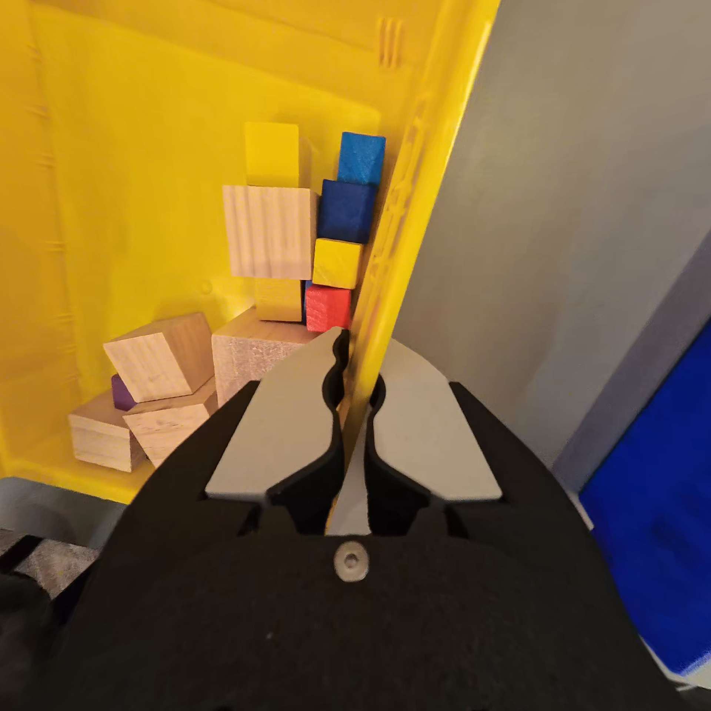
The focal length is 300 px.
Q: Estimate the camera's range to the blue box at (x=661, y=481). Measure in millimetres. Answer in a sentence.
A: It's 167 millimeters away.
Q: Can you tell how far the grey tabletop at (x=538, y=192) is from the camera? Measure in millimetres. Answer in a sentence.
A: I'd estimate 156 millimeters.
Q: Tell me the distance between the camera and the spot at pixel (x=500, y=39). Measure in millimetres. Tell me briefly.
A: Approximately 134 millimeters.
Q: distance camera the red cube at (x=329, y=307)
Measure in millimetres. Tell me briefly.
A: Around 143 millimeters.
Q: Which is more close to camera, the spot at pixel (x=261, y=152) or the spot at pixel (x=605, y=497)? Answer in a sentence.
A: The spot at pixel (x=261, y=152) is closest.
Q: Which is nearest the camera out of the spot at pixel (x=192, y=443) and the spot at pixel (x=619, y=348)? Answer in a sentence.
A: The spot at pixel (x=192, y=443) is closer to the camera.
